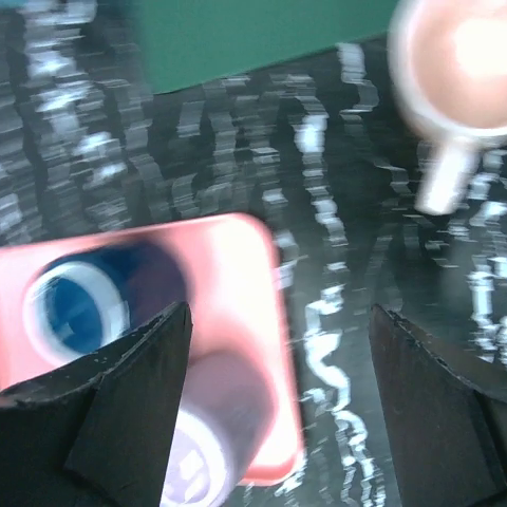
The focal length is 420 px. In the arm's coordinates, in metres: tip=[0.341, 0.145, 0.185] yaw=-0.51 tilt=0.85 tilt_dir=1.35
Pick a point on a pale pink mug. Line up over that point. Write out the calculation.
Pale pink mug: pixel (491, 58)
Where the gripper would land: (352, 269)
Gap right in the picture ≈ 0.091 m
Gap up in the picture ≈ 0.140 m
Picture right, in the arm's axes = (cos(yaw), sin(yaw)) = (cos(-0.51), sin(-0.51)) = (0.873, -0.488)
Picture up, in the arm's axes = (-sin(yaw), cos(yaw)) = (0.488, 0.873)
Move = gap right × picture right + gap up × picture up = 0.091 × (0.873, -0.488) + 0.140 × (0.488, 0.873) = (0.148, 0.078) m
Goal = tip + move = (0.341, 0.145) + (0.148, 0.078) = (0.489, 0.223) m
Distance to move = √(0.148² + 0.078²) = 0.167 m
Lined up to begin with (within 0.02 m)? 0.167 ≥ 0.02, so no
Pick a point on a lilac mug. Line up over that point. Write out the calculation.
Lilac mug: pixel (201, 444)
Where the gripper would land: (352, 269)
Gap right in the picture ≈ -0.081 m
Gap up in the picture ≈ -0.105 m
Picture right, in the arm's axes = (cos(yaw), sin(yaw)) = (cos(-0.51), sin(-0.51)) = (0.873, -0.488)
Picture up, in the arm's axes = (-sin(yaw), cos(yaw)) = (0.488, 0.873)
Move = gap right × picture right + gap up × picture up = -0.081 × (0.873, -0.488) + (-0.105) × (0.488, 0.873) = (-0.122, -0.052) m
Goal = tip + move = (0.341, 0.145) + (-0.122, -0.052) = (0.219, 0.093) m
Distance to move = √((-0.122)² + (-0.052)²) = 0.133 m
Lined up to begin with (within 0.02 m)? 0.133 ≥ 0.02, so no
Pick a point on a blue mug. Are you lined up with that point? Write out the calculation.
Blue mug: pixel (74, 301)
Where the gripper would land: (352, 269)
Gap right in the picture ≈ -0.176 m
Gap up in the picture ≈ -0.018 m
Picture right, in the arm's axes = (cos(yaw), sin(yaw)) = (cos(-0.51), sin(-0.51)) = (0.873, -0.488)
Picture up, in the arm's axes = (-sin(yaw), cos(yaw)) = (0.488, 0.873)
Move = gap right × picture right + gap up × picture up = -0.176 × (0.873, -0.488) + (-0.018) × (0.488, 0.873) = (-0.162, 0.070) m
Goal = tip + move = (0.341, 0.145) + (-0.162, 0.070) = (0.179, 0.215) m
Distance to move = √((-0.162)² + 0.070²) = 0.176 m
Lined up (within 0.02 m)? 0.176 ≥ 0.02, so no
